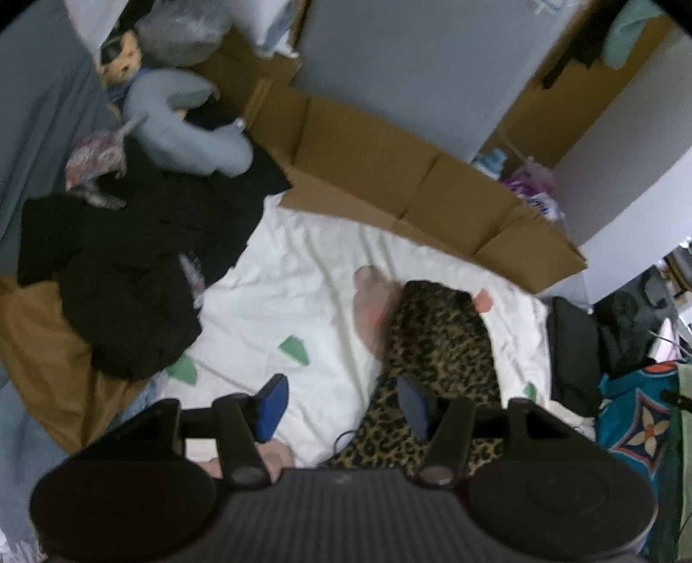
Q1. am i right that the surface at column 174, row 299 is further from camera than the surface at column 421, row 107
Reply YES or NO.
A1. NO

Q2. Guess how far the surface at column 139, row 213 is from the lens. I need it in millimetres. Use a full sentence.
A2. The camera depth at the surface at column 139, row 213 is 372 millimeters.

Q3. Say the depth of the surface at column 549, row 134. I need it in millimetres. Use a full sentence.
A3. The surface at column 549, row 134 appears at a camera distance of 696 millimeters.

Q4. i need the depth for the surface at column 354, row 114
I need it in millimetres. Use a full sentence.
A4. In this image, the depth of the surface at column 354, row 114 is roughly 575 millimeters.

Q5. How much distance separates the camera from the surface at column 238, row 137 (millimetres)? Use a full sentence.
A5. From the lens, the surface at column 238, row 137 is about 544 millimeters away.

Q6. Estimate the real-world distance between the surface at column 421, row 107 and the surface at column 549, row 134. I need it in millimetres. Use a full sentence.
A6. The Euclidean distance from the surface at column 421, row 107 to the surface at column 549, row 134 measures 454 millimeters.

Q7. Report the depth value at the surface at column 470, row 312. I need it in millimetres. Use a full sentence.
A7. Seen from the camera, the surface at column 470, row 312 lies at a depth of 619 millimeters.

